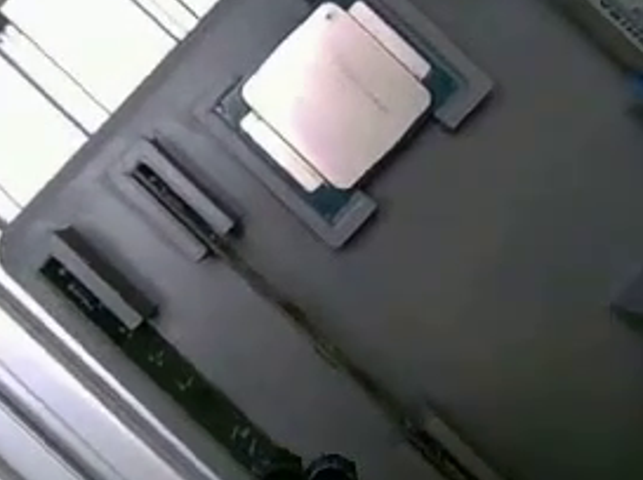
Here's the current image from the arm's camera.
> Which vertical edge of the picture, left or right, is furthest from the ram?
Right.
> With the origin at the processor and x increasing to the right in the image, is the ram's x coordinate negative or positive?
Negative.
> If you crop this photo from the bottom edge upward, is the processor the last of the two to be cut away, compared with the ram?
Yes.
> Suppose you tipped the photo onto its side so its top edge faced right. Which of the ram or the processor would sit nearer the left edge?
The ram.
